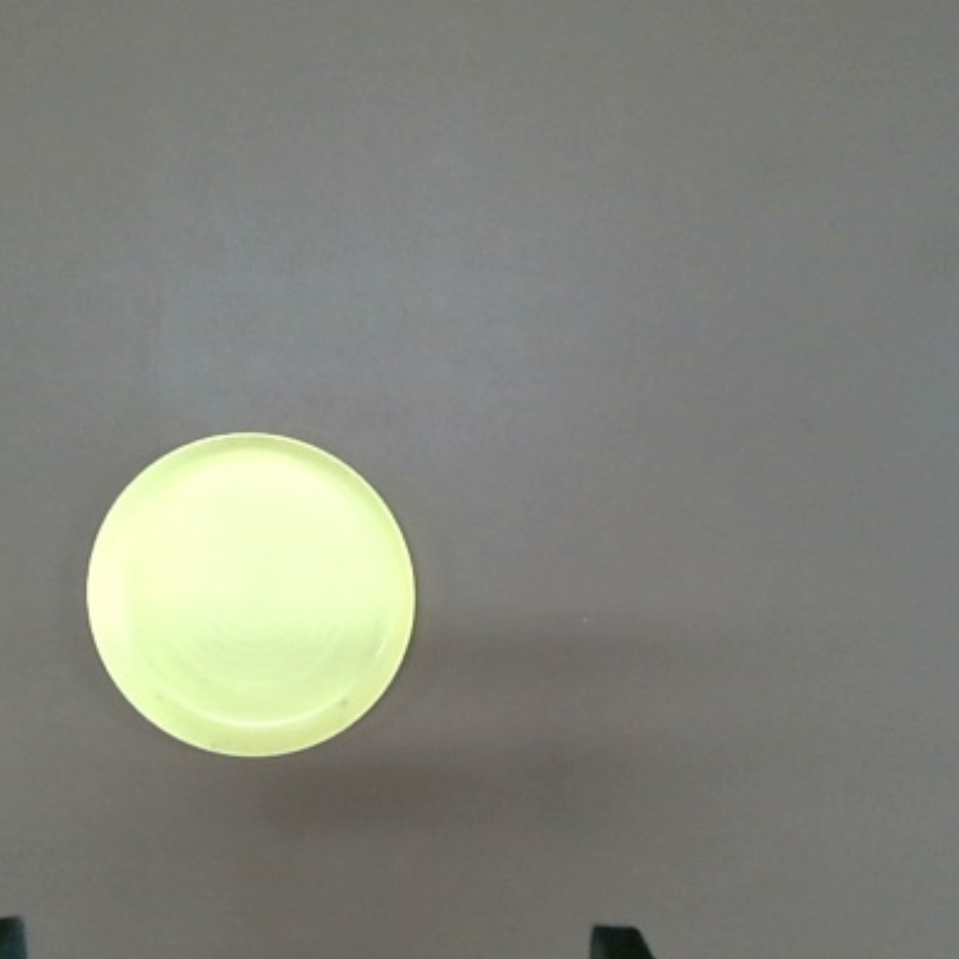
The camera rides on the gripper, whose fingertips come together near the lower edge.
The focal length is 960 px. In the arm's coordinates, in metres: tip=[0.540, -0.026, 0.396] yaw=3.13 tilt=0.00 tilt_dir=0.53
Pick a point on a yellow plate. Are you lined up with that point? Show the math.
Yellow plate: at (250, 594)
Going straight down, the gripper lands at: (355, 619)
Offset right in the picture: about -0.060 m
Offset up in the picture: about 0.016 m
Picture right, in the arm's axes = (cos(yaw), sin(yaw)) = (cos(3.13), sin(3.13)) = (-1.000, 0.012)
Picture up, in the arm's axes = (-sin(yaw), cos(yaw)) = (-0.012, -1.000)
Move = offset right * picture right + offset up * picture up = -0.060 * (-1.000, 0.012) + 0.016 * (-0.012, -1.000) = (0.060, -0.017) m
Goal = tip + move = (0.540, -0.026) + (0.060, -0.017) = (0.600, -0.043) m
Distance to move = sqrt(0.060^2 + (-0.017)^2) = 0.062 m
Lined up (within 0.02 m)? 0.062 >= 0.02, so no
